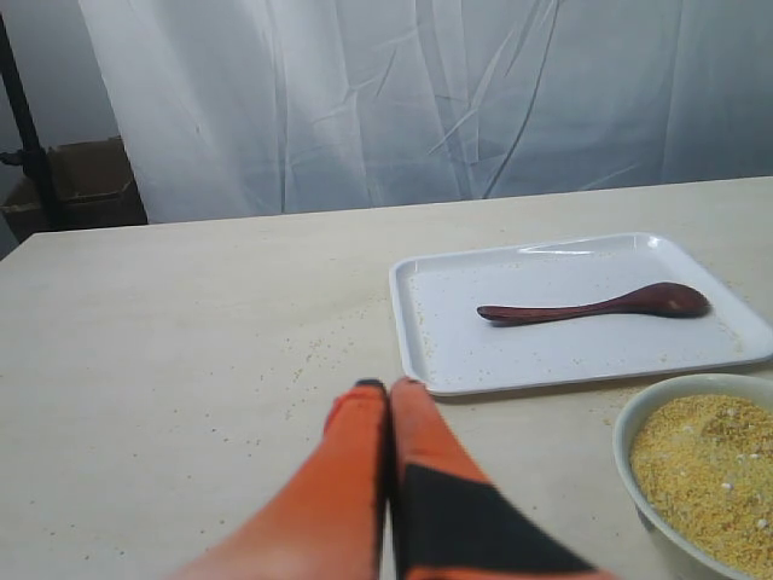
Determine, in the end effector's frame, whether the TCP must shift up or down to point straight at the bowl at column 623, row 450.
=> down
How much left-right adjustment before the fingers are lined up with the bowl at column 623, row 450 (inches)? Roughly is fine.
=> right by 5 in
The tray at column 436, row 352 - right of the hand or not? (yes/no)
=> yes
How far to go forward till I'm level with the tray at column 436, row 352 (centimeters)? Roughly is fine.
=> approx. 31 cm
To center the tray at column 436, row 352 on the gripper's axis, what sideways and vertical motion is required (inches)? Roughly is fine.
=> right by 2 in and down by 6 in
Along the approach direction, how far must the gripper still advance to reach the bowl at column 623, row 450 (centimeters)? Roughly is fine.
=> approx. 16 cm
